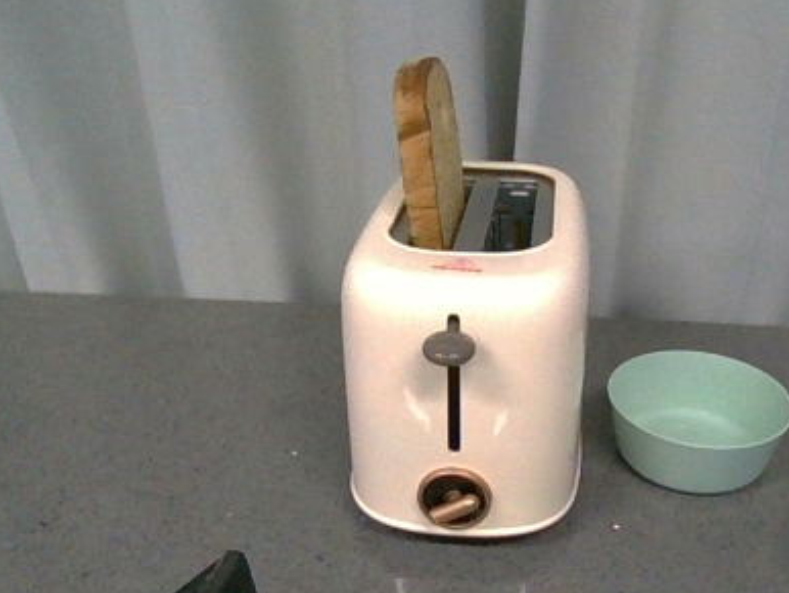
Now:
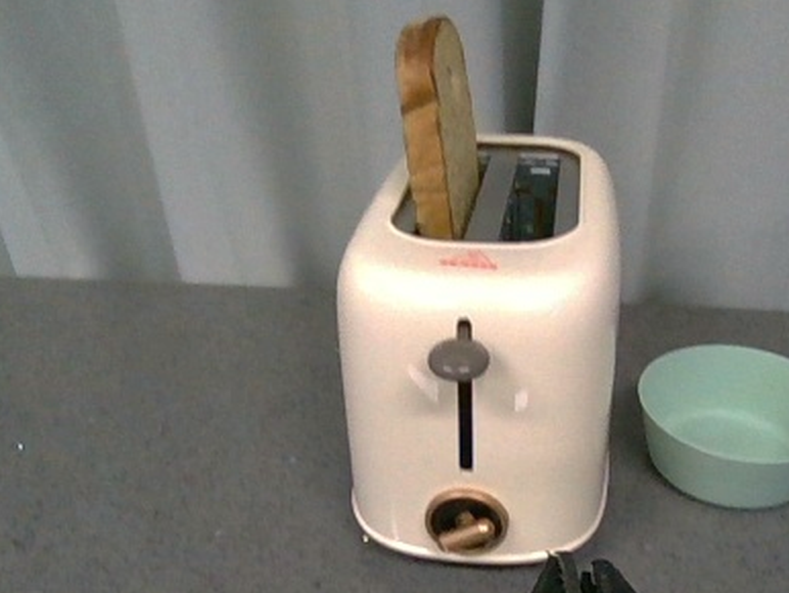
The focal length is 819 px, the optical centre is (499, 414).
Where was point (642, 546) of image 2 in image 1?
[611, 526]
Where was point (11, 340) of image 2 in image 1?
[26, 348]
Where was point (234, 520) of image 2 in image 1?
[242, 504]
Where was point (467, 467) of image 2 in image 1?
[455, 447]
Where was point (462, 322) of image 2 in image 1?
[452, 317]
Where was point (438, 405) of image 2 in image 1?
[429, 391]
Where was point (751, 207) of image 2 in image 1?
[712, 229]
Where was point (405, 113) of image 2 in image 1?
[401, 140]
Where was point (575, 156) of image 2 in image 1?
[550, 180]
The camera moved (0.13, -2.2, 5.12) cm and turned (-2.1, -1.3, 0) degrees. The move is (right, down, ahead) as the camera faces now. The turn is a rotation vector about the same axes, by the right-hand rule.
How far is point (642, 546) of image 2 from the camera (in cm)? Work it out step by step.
Same point in image 1: (611, 526)
Lens distortion: small
Corrected for the turn = (611, 526) rotated by (2.1, 1.3, 0) degrees = (629, 496)
Disparity in y = 496 - 546 = -50 px
Pixels from centre = 496 - 414 = 82 px
Depth = (focal length * move down - pixels from centre * move ahead) / disparity = (819 * (-2.2) - 82 * 5.12) / (-50) = (-1801.8 - 419.84) / (-50) = -2221.64 / (-50) = 44.4 cm
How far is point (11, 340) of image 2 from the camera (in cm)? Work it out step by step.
Same point in image 1: (26, 348)
Lens distortion: small
Corrected for the turn = (26, 348) rotated by (2.1, 1.3, 0) degrees = (49, 319)
Disparity in x = 49 - 11 = 38 px
Pixels from centre = 49 - 499 = -450 px
Depth = (focal length * move right - pixels from centre * move ahead) / disparity = (819 * 0.13 - (-450) * 5.12) / 38 = (106.47 - (-2304)) / 38 = 2410.47 / 38 = 63.4 cm
